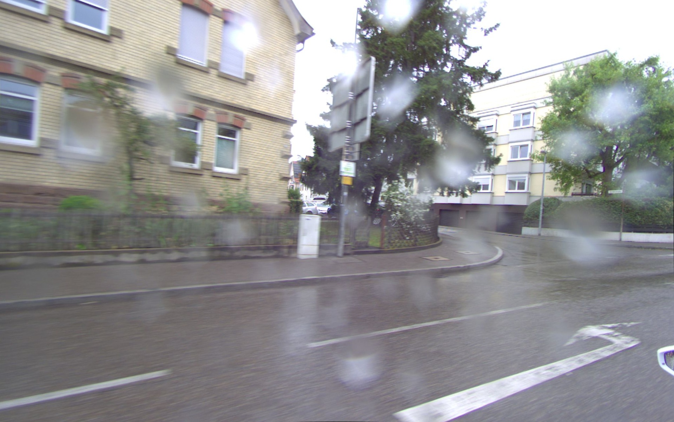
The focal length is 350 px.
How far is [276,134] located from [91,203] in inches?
244

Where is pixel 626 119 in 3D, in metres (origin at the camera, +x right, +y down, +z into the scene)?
(16.00, -5.03, 19.31)

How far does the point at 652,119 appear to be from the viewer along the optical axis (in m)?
19.4

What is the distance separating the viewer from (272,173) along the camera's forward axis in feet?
40.1

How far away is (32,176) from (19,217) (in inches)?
91.3

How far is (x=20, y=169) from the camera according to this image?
26.3ft

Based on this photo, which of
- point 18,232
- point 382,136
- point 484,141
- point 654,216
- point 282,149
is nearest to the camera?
point 18,232

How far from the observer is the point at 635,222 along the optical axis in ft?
62.9

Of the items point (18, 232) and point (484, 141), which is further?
point (484, 141)

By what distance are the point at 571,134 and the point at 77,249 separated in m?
25.0

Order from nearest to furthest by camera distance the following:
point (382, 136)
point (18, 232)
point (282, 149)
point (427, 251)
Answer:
point (18, 232) → point (427, 251) → point (282, 149) → point (382, 136)

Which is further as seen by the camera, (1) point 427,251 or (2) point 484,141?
(2) point 484,141

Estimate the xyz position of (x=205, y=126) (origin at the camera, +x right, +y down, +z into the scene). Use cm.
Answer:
(-413, -259, 1065)

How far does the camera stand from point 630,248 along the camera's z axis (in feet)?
47.8

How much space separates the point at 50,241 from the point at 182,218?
7.98 feet

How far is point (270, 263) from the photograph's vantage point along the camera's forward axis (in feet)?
28.0

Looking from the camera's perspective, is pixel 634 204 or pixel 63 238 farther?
pixel 634 204

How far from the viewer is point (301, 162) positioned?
1836cm

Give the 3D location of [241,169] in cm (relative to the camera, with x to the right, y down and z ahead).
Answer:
(-324, -140, 1145)

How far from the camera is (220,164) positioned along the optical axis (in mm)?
11236

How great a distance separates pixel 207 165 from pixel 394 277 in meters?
6.73

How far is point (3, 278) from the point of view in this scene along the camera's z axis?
601 cm

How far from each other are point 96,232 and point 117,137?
2.19 meters
